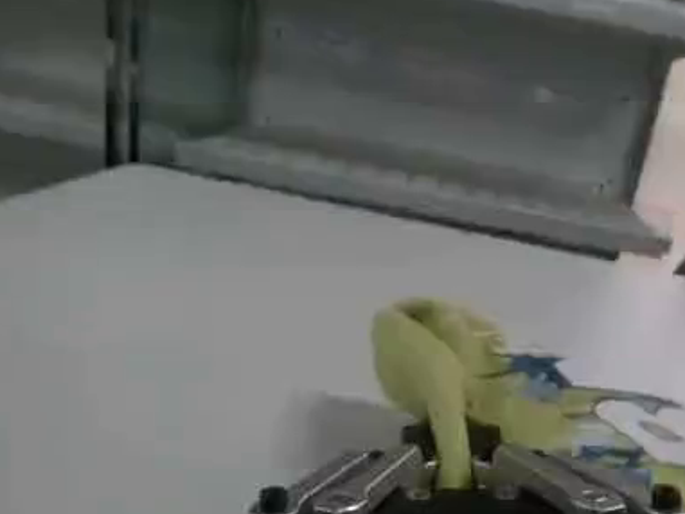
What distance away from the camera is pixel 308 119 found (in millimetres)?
1416

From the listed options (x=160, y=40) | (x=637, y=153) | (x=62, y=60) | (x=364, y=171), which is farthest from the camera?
(x=62, y=60)

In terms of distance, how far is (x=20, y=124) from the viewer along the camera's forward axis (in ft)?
3.827

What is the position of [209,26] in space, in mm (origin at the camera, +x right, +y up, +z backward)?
(-247, 437, -1188)

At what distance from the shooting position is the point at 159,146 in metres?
1.090

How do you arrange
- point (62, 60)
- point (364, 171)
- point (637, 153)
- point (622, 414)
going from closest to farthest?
point (622, 414) → point (364, 171) → point (637, 153) → point (62, 60)

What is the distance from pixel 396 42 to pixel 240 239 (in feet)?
3.213

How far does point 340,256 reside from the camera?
488 mm

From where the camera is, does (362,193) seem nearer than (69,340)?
No

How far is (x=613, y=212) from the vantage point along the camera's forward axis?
1.143 metres

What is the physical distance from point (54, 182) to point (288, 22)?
69.4 centimetres

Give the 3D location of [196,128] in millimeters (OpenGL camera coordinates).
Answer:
(-282, 252, -1232)

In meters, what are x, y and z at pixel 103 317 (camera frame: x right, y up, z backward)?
(-0.128, -0.033, -0.337)

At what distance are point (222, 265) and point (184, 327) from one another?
3.91 inches

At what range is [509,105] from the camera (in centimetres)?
132.0

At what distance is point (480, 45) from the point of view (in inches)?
51.08

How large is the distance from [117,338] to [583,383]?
258mm

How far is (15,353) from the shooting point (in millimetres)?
294

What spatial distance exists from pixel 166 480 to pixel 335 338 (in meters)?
0.143

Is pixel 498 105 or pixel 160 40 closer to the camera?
pixel 160 40

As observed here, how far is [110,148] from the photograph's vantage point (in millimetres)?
1030

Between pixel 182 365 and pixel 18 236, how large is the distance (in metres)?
0.206
